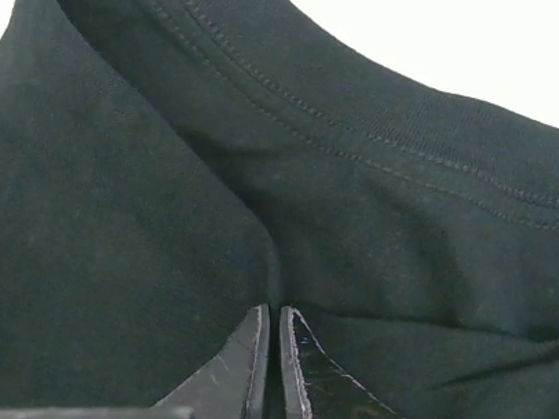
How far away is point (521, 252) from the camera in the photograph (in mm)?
146

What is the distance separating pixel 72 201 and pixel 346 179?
0.076 meters

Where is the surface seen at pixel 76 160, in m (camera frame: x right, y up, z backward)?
(-0.056, 0.013, -0.151)

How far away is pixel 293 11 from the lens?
0.494ft

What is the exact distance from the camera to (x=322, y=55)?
0.495 ft

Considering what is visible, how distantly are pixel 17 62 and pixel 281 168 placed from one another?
3.06 inches

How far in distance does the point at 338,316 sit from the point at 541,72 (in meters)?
0.087

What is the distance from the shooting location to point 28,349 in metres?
0.158

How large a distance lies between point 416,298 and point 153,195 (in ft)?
0.256

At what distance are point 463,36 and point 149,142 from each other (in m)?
0.090

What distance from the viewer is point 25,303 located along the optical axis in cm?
15.5

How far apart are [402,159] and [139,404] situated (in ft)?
0.341

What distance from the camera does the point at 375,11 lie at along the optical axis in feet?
0.500

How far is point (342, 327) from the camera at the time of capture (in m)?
0.150

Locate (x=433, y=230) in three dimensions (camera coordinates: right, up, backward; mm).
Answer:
(41, -6, -145)

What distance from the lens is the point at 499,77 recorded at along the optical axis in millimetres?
151

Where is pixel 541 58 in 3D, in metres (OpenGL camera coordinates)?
(0.071, 0.041, -0.150)

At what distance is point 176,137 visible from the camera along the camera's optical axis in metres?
0.149

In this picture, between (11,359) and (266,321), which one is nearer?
(266,321)
